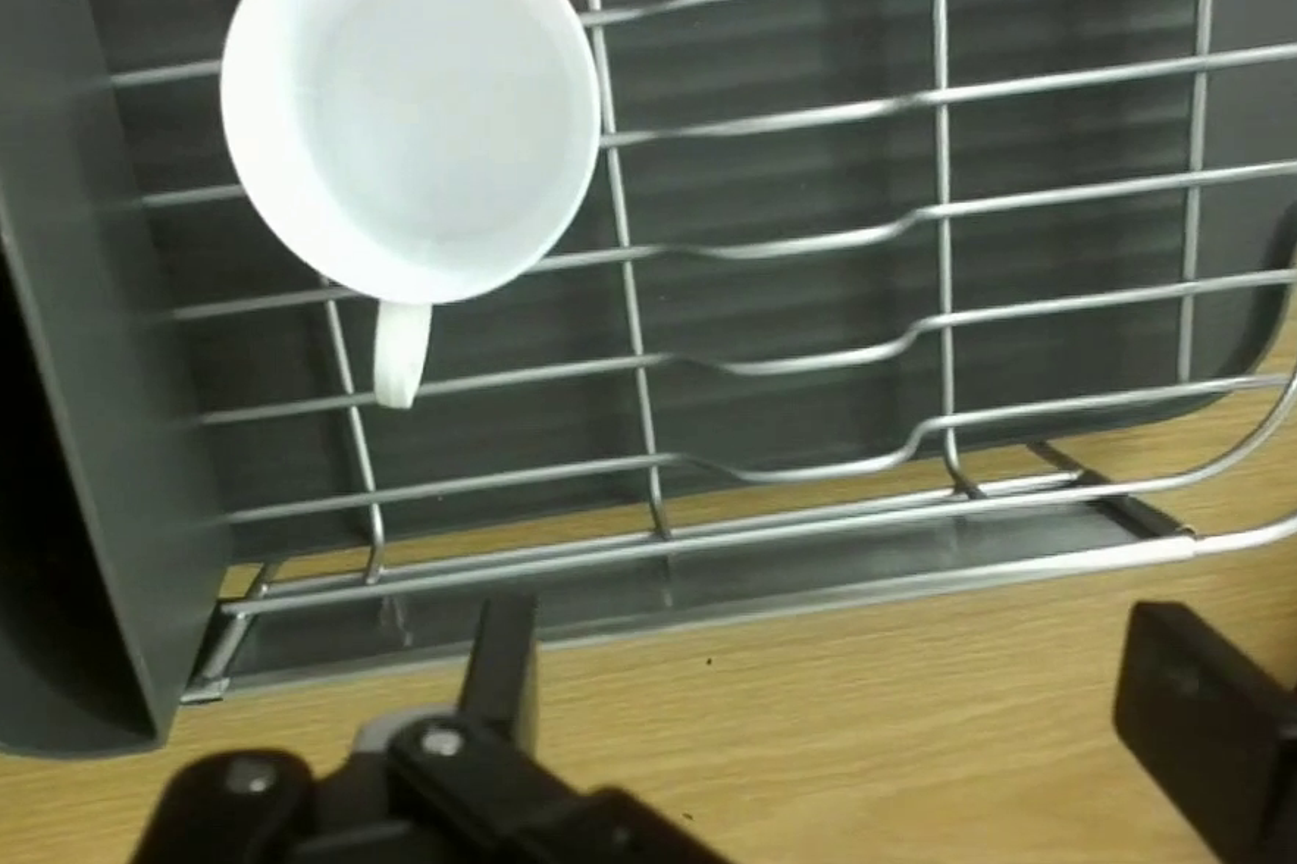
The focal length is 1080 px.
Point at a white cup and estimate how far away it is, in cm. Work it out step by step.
Pixel: (409, 78)
Endpoints: (246, 191), (585, 191)
Size in the image = 585 - 246 = 339 px
Real size ≈ 6.6 cm
Distance = focal length · real size / size in the image = 1080 · 6.6 / 339 = 21.0 cm
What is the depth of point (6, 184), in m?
0.196
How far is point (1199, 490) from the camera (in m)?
0.399
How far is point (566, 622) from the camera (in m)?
0.273
